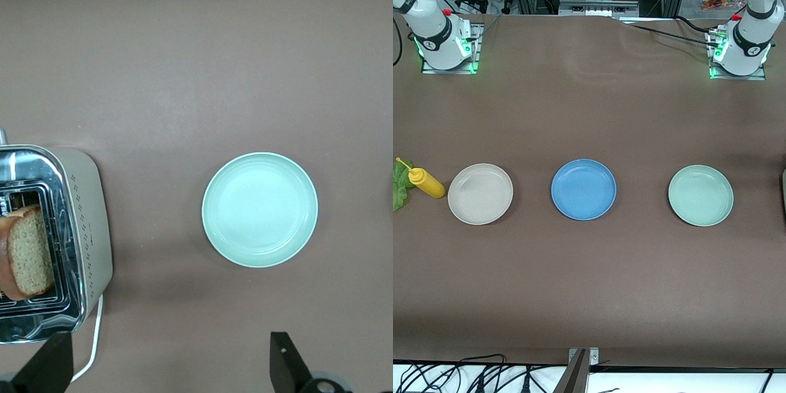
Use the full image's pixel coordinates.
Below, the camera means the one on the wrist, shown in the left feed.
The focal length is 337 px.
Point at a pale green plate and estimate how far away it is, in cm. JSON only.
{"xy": [260, 210], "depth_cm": 58.9}
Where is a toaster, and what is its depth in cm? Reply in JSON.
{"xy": [83, 225], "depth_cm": 44.2}
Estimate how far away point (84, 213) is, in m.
0.453
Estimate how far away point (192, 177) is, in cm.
58.1
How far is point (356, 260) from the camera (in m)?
0.611
